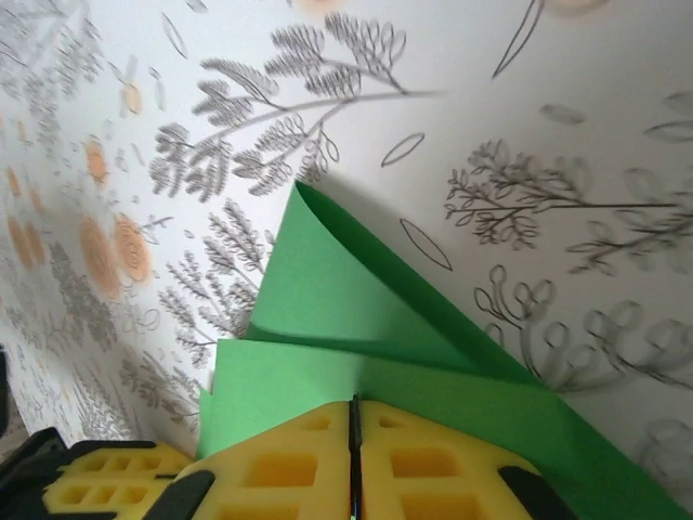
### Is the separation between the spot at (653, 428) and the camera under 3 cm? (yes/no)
no

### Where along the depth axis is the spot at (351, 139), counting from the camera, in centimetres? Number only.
8.7

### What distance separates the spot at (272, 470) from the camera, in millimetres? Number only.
70

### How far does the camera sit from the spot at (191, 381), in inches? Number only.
6.9

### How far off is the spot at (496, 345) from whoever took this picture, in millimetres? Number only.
79

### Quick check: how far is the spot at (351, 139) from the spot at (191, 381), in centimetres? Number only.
13.4

